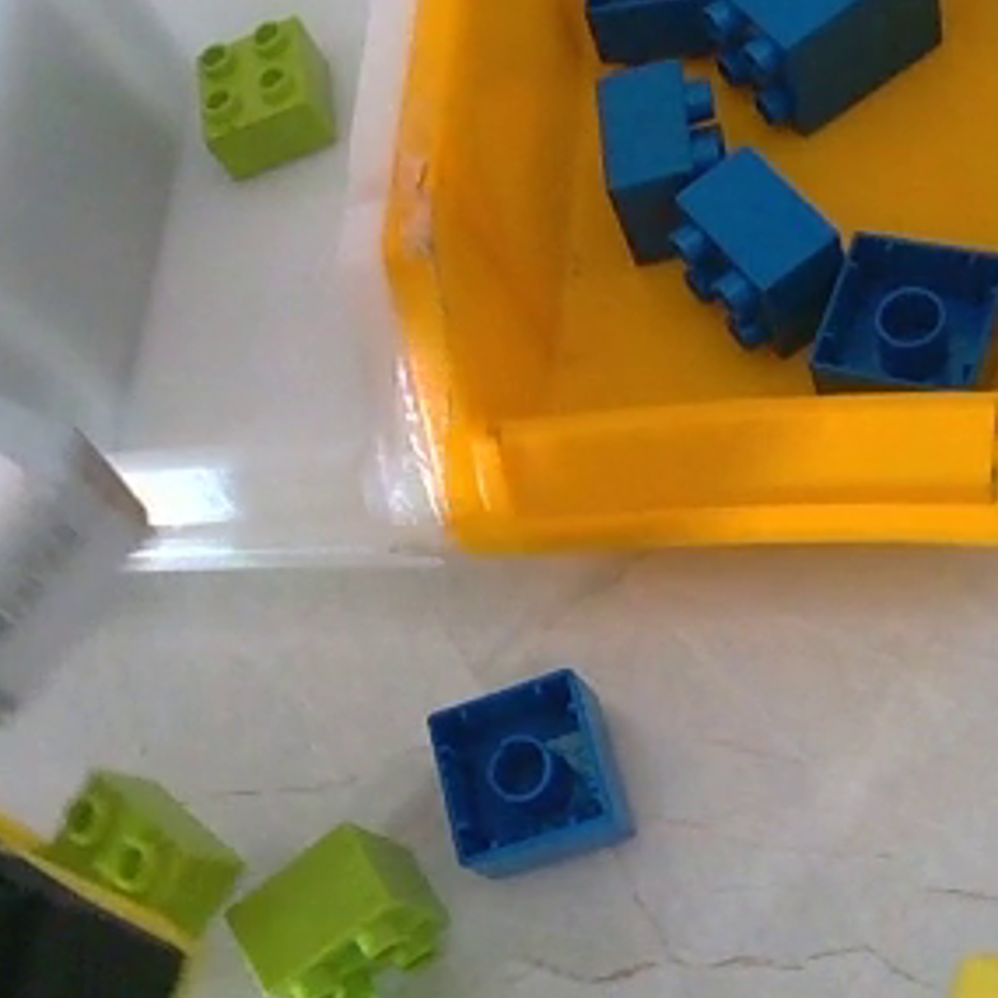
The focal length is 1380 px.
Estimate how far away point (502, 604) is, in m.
0.308
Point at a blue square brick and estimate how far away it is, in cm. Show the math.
Location: (915, 309)
Edges: (830, 308), (997, 333)
Size in the image = √((997 − 830)² + (333 − 308)²) = 169 px
Real size ≈ 3.2 cm
Depth = focal length × real size / size in the image = 1380 × 3.2 / 169 = 26.1 cm
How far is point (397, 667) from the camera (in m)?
0.312
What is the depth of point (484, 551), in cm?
28.0
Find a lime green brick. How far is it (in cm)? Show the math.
Location: (348, 912)
Edges: (294, 863), (378, 975)
Size in the image = √((378 − 294)² + (975 − 863)²) = 140 px
Real size ≈ 2.7 cm
Depth = focal length × real size / size in the image = 1380 × 2.7 / 140 = 26.6 cm
